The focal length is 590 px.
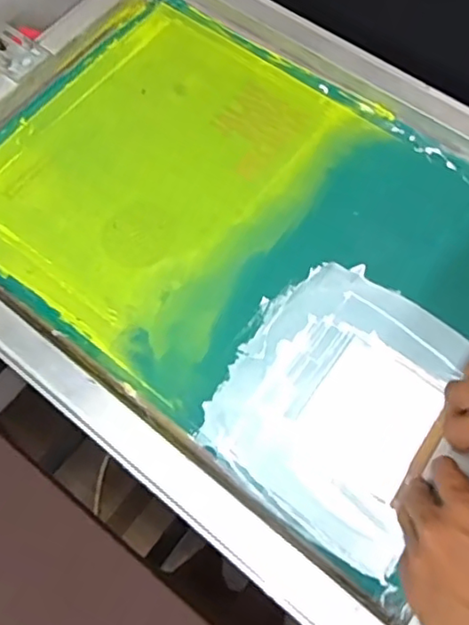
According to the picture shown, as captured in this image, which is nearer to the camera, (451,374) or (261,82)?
(451,374)

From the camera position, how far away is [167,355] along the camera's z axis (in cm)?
55.3

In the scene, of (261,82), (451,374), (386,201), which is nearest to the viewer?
(451,374)

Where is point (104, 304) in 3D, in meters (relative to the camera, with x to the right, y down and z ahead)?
(-0.117, -0.013, 0.575)

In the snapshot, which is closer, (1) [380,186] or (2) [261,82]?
(1) [380,186]

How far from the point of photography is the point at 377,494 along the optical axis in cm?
48.6

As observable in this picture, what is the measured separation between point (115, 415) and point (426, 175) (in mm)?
372

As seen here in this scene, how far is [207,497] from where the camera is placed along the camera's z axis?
1.573ft

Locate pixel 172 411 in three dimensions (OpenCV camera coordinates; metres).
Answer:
(-0.049, 0.080, 0.533)

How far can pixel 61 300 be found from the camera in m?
0.581

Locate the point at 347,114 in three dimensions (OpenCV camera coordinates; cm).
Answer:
(12.4, -21.7, 61.2)

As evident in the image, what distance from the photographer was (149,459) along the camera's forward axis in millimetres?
496

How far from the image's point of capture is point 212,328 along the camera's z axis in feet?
1.829

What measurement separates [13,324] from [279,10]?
438mm

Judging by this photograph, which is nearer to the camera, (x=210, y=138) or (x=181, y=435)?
(x=181, y=435)

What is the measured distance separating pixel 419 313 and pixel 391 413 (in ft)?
0.311

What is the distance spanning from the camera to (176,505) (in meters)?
0.482

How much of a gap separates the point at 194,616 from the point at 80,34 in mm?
593

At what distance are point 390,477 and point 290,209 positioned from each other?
0.262 meters

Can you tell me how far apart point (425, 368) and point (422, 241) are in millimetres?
125

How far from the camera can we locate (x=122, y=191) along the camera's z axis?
616 millimetres

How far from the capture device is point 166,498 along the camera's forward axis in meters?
0.485

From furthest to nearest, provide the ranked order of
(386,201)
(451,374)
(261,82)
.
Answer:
(261,82), (386,201), (451,374)
